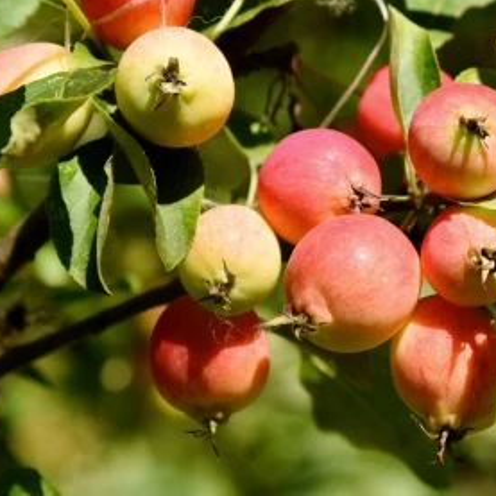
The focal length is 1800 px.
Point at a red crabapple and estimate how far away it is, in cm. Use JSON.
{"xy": [450, 367], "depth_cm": 36.5}
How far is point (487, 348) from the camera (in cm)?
37.0
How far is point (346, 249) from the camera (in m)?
0.36
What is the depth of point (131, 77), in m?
0.36
